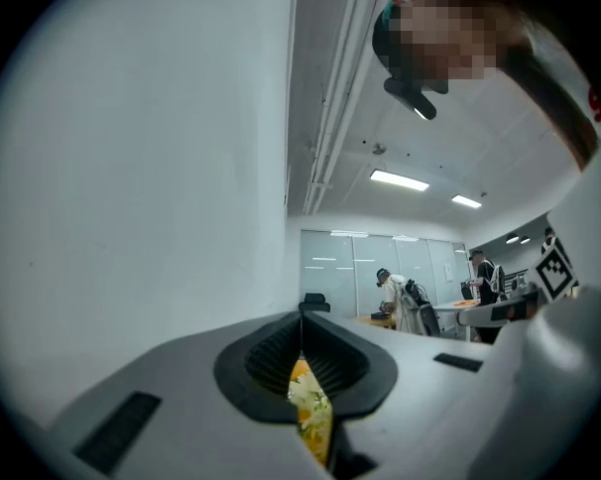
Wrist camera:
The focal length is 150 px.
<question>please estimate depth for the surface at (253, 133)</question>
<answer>I'd estimate 0.9 feet.</answer>
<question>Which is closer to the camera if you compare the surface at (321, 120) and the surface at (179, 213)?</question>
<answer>I'd say the surface at (179, 213).</answer>
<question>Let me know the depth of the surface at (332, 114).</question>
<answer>Around 3.8 feet.</answer>
